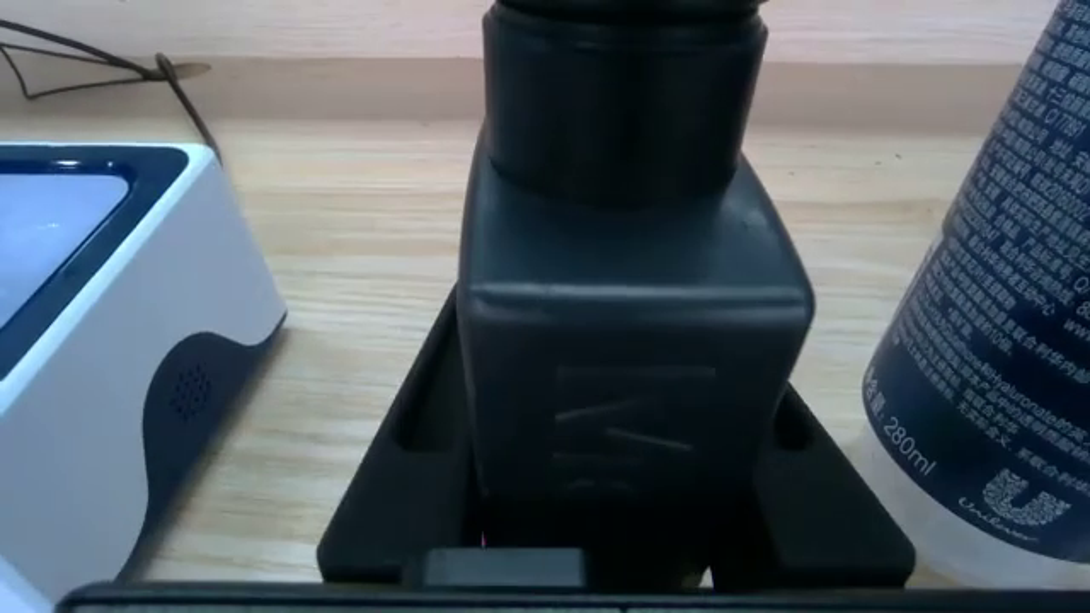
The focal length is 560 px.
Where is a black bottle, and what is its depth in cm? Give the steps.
Position in the image: (637, 295)
Edges: (460, 272), (804, 272)
Size in the image = 804 − 460 = 344 px
Physical size ≈ 3.6 cm
Distance = focal length × physical size ÷ size in the image = 560 × 3.6 ÷ 344 = 5.9 cm
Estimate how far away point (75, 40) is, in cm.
43.9
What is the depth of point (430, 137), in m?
0.319
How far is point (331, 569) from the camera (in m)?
0.065
